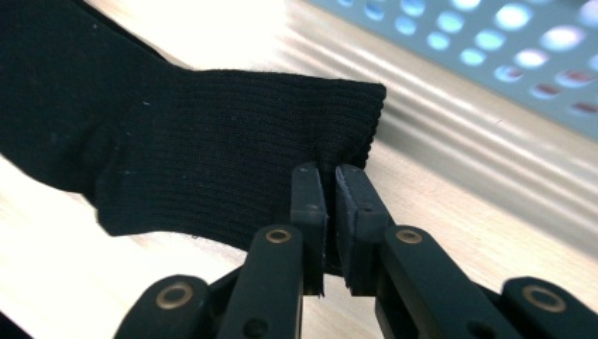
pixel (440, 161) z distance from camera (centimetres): 14.5
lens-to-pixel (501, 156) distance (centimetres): 14.1
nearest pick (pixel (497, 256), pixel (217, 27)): pixel (497, 256)
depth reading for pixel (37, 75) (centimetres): 17.4
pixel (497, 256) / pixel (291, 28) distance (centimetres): 14.9
